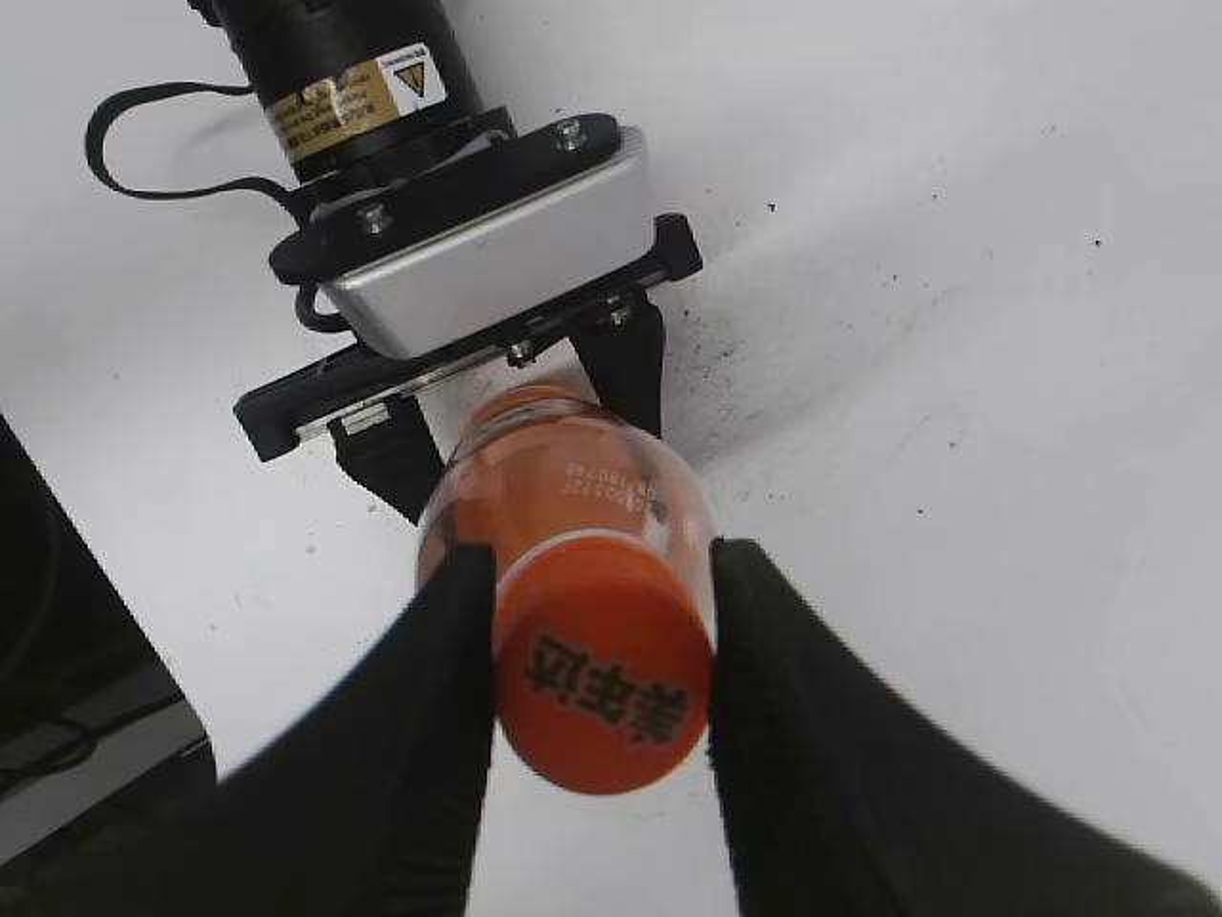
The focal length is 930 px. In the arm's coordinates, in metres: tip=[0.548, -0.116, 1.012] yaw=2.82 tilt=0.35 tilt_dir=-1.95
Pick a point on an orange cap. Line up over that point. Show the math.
Orange cap: pixel (604, 686)
Spot straight below the gripper: (606, 619)
Gap right in the picture ≈ 0.000 m
Gap up in the picture ≈ -0.005 m
Picture right, in the arm's axes = (cos(yaw), sin(yaw)) = (cos(2.82), sin(2.82)) = (-0.949, 0.316)
Picture up, in the arm's axes = (-sin(yaw), cos(yaw)) = (-0.316, -0.949)
Move = gap right × picture right + gap up × picture up = 0.000 × (-0.949, 0.316) + (-0.005) × (-0.316, -0.949) = (0.002, 0.005) m
Target = tip + move = (0.548, -0.116) + (0.002, 0.005) = (0.550, -0.111) m
Distance to move = √(0.002² + 0.005²) = 0.005 m
Lined up before moving (within 0.02 m)? 0.005 < 0.02, so yes
